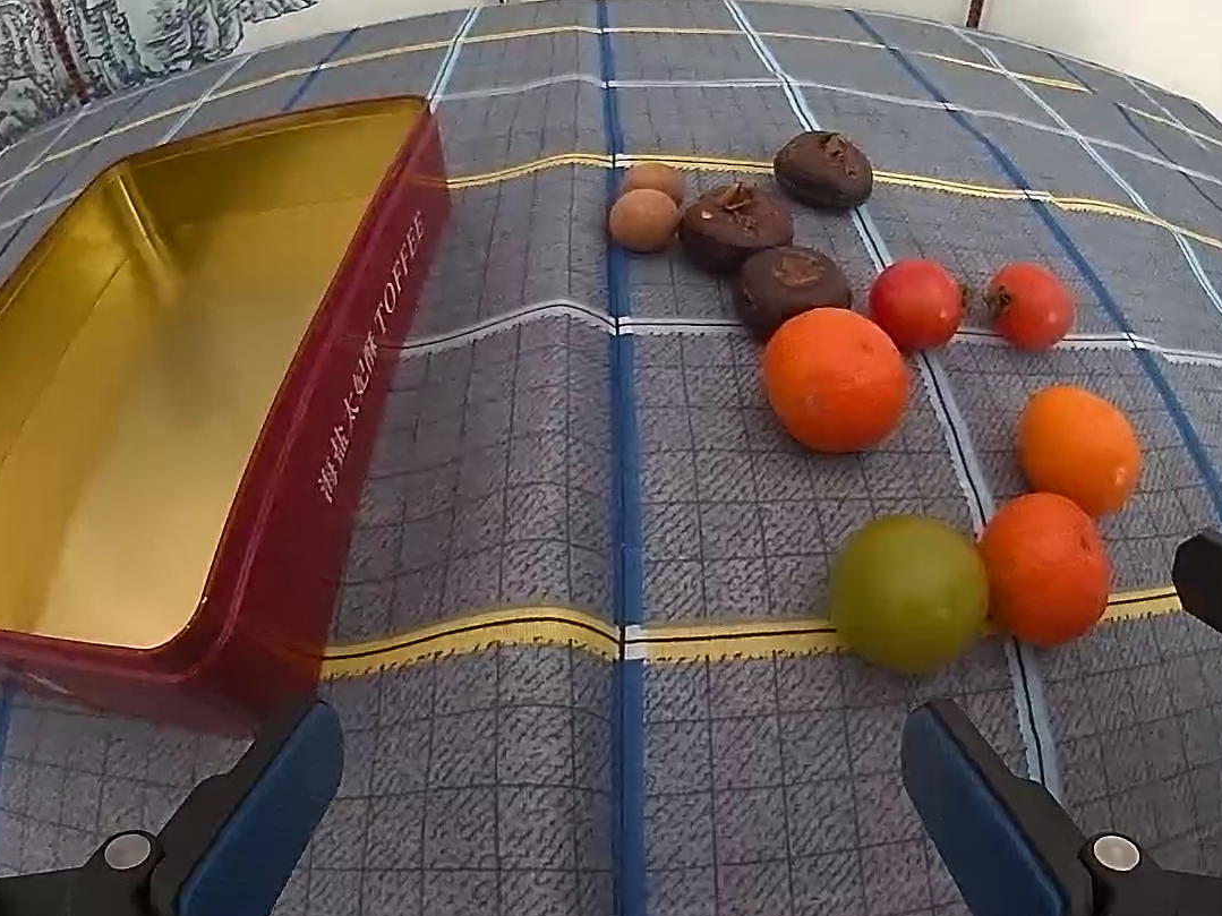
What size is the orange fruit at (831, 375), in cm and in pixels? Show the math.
True size ≈ 4.1 cm
Opposite edges: (793, 318), (877, 443)
Size in the image = √((877 - 793)² + (443 - 318)²) = 151 px
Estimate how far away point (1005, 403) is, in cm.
20.6
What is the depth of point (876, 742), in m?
0.15
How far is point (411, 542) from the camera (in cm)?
17.9
